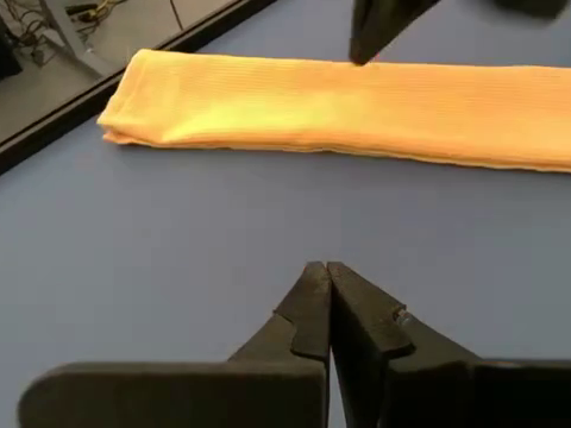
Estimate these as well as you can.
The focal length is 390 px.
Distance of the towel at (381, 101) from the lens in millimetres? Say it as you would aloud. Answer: Three hundred forty-eight millimetres
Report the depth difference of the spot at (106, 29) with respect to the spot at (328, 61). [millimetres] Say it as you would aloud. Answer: One thousand seven hundred eighty-two millimetres
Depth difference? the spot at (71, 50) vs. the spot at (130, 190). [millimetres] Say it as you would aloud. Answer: One thousand five hundred sixty-four millimetres
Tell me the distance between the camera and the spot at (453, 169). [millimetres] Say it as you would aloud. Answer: Two hundred ninety-seven millimetres
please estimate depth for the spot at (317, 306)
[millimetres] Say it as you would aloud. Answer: Seventy-six millimetres
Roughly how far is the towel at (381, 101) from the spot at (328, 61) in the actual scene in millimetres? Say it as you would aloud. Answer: Eighty-eight millimetres
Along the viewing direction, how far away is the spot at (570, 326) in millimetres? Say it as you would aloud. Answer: Two hundred eighteen millimetres
